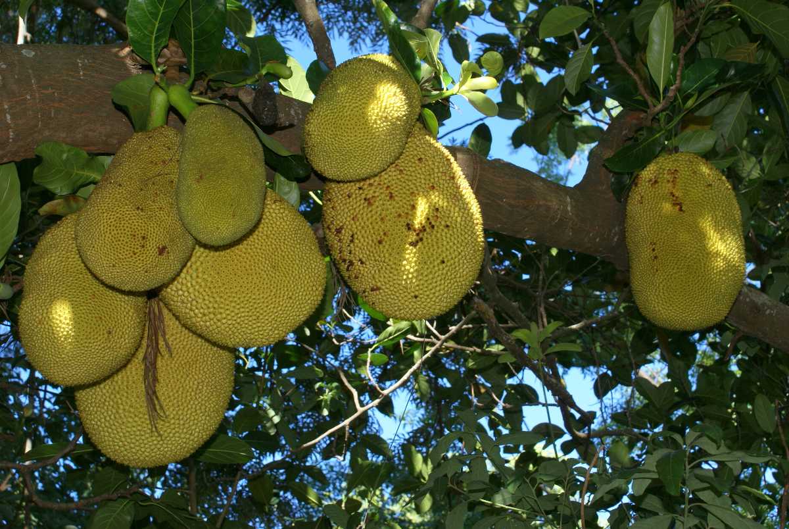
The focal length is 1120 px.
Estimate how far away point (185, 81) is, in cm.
223.7
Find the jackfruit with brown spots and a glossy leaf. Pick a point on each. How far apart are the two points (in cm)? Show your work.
Jackfruit with brown spots: at (407, 232), depth ≈ 212.5 cm
Glossy leaf: at (66, 167), depth ≈ 217.6 cm
Gap in the image plane ≈ 67.8 cm
Depth gap = 217.6 - 212.5 = 5.1 cm
Straight-line distance = √(gap in the image plane² + depth gap²) = √(67.8² + 5.1²) = 68.0 cm
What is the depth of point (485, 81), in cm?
238.0
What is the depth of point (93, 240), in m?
1.94
